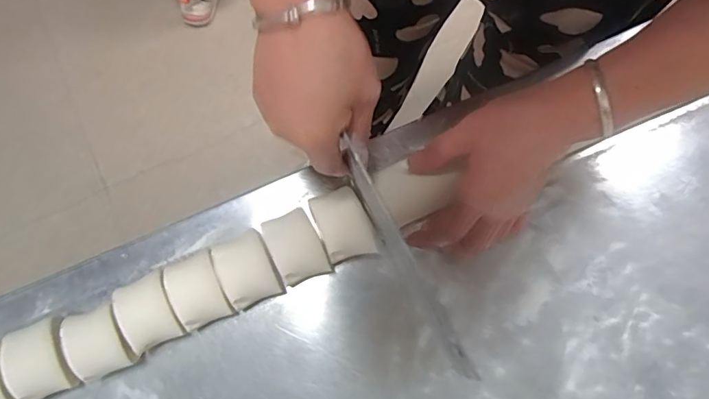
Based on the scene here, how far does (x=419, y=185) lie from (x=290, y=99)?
141 mm

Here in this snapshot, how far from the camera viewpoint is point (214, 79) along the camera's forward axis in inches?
48.66

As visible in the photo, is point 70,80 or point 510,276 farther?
point 70,80

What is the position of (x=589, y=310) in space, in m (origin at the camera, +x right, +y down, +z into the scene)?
(0.194, 0.092, 0.386)

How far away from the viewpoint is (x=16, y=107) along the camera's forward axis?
1.23 m

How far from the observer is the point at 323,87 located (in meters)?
0.28

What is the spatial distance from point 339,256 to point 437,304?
0.09 meters

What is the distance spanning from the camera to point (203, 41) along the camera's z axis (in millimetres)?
1251

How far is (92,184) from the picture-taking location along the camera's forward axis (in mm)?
1174

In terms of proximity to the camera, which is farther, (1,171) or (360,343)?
(1,171)

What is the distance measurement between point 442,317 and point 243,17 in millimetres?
1107

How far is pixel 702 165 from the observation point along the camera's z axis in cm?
41.5

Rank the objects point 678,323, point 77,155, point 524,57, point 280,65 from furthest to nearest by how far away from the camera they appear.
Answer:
point 77,155 → point 524,57 → point 678,323 → point 280,65

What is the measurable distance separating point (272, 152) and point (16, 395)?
84.6cm

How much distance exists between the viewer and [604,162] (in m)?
0.41

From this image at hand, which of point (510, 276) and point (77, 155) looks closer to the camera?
point (510, 276)

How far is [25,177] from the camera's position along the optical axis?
118.3 cm

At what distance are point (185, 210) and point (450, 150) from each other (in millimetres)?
940

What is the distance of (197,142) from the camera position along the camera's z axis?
120.4 cm

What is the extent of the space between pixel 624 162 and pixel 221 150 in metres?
0.97

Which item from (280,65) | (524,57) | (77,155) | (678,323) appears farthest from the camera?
(77,155)

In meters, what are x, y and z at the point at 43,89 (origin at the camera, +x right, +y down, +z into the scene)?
(-0.814, -0.288, 1.240)

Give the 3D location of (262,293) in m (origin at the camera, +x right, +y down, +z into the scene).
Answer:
(-0.073, 0.075, 0.375)
